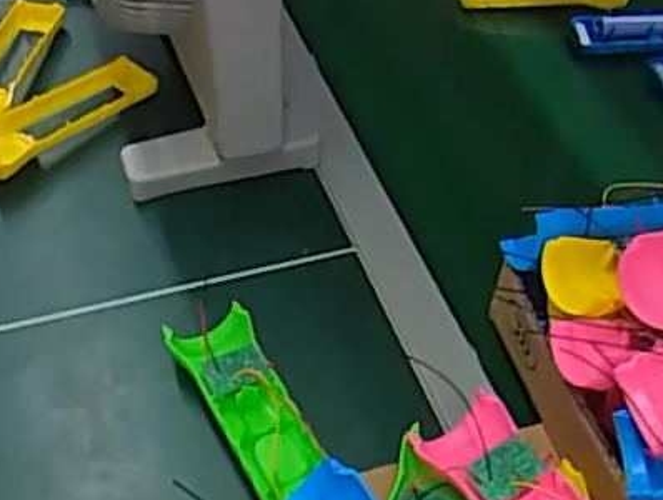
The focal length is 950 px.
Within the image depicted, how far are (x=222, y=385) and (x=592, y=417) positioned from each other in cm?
21.2

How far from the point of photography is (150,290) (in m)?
0.644

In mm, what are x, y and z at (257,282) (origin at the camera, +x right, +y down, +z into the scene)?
(-51, 23, 658)

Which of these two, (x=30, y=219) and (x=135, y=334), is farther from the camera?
(x=30, y=219)

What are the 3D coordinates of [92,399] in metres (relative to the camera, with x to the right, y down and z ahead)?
(-0.149, 0.093, 0.593)

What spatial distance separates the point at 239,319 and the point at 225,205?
5.22 inches

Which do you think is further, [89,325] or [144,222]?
[144,222]

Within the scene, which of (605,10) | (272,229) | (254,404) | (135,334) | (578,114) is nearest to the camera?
(254,404)

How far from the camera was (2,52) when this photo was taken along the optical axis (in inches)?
32.97

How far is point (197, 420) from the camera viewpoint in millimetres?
582

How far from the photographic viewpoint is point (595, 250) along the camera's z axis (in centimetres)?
51.1

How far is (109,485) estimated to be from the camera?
542 mm

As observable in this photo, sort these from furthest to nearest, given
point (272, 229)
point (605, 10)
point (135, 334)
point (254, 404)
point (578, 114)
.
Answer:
point (578, 114) → point (605, 10) → point (272, 229) → point (135, 334) → point (254, 404)

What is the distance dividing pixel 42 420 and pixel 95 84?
1.028 feet

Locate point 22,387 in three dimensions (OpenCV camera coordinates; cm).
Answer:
(-19.3, 8.6, 59.5)

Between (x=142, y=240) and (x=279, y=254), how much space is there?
10.5cm

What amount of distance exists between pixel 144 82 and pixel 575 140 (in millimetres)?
423

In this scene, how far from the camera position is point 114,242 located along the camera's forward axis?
682 mm

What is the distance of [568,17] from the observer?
2.656 feet

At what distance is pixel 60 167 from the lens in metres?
0.729

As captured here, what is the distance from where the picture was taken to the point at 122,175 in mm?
712

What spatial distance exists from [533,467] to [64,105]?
488mm

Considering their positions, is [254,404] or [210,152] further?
[210,152]
